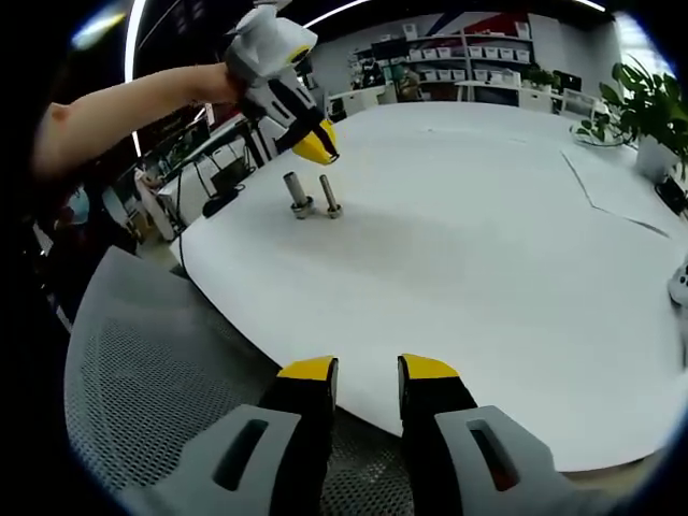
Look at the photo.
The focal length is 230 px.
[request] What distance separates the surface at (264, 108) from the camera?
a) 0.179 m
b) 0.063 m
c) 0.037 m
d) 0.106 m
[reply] a
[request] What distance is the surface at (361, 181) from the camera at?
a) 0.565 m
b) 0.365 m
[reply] b
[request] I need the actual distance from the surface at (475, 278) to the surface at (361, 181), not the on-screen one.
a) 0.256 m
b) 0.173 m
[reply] a
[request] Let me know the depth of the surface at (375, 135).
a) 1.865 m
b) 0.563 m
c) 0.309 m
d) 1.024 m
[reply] b
